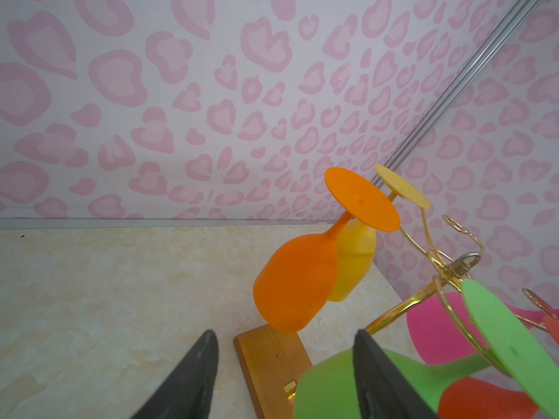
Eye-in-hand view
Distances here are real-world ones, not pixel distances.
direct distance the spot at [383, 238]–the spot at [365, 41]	0.612 m
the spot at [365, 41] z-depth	0.482 m
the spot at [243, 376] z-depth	0.373 m
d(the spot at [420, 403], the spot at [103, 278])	0.447 m
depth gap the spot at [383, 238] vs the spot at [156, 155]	0.436 m
